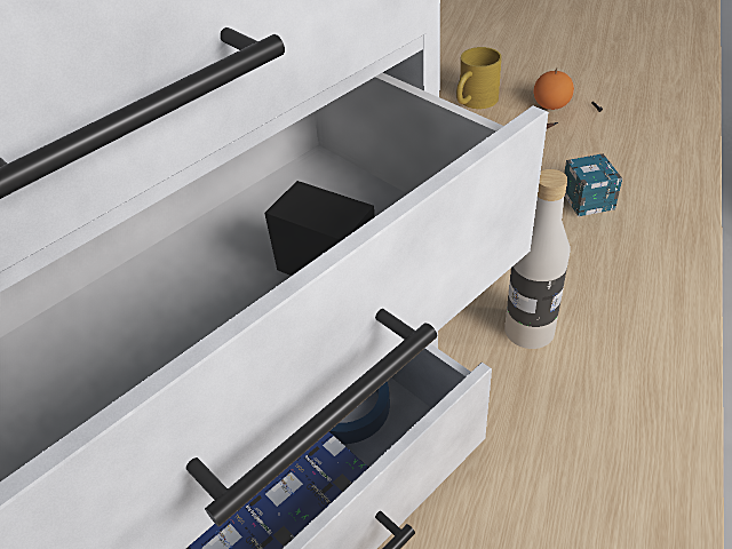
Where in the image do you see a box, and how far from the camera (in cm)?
(591,184), 96.6 cm

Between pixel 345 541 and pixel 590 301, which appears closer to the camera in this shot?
pixel 345 541

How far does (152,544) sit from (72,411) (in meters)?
0.13

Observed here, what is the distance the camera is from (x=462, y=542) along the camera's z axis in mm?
683

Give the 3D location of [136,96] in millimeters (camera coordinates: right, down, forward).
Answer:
(-112, -87, 346)

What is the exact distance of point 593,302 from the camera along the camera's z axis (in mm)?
889

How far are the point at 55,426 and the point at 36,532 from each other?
160mm

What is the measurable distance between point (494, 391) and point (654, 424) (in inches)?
6.78

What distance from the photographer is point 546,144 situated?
1.13m

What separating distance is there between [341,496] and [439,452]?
12.6cm

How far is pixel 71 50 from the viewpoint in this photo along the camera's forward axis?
0.31 metres

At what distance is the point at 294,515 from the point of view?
24.31 inches

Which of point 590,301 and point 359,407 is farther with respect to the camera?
point 590,301

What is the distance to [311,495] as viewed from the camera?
62.9cm

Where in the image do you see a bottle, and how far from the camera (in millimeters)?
(540, 270), 751 millimeters

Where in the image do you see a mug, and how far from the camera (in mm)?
[479, 79], 1177 mm

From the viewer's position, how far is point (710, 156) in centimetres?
108.2

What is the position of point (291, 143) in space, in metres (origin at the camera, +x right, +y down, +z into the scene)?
(-0.065, -0.114, 0.616)

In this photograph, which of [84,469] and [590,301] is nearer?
[84,469]

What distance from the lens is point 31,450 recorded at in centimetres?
43.3
